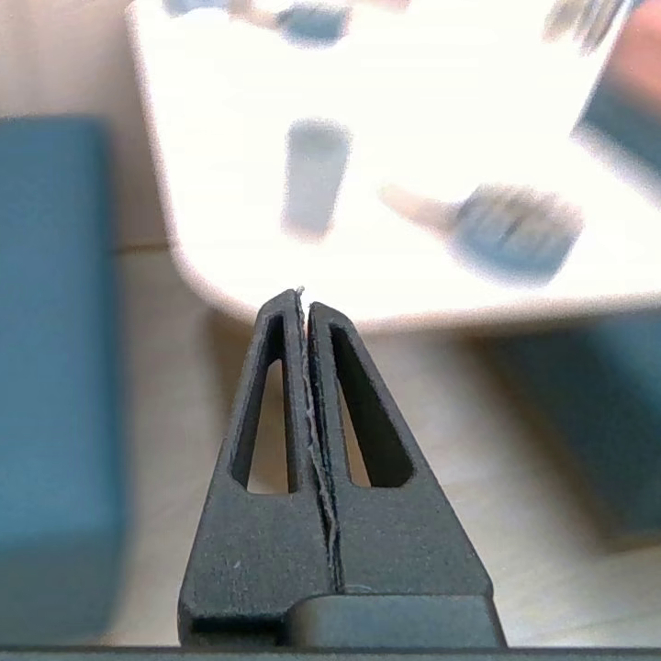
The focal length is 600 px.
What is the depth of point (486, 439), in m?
1.413
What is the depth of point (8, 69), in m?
1.447
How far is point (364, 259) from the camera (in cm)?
63.8
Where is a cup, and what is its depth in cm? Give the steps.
Pixel: (316, 177)
Edge pixels: (310, 237), (319, 120)
Size in pixels = √((319 - 310)² + (237 - 120)²) = 117 px
Real size ≈ 12.0 cm
Depth = focal length · real size / size in pixels = 600 · 12.0 / 117 = 61.5 cm
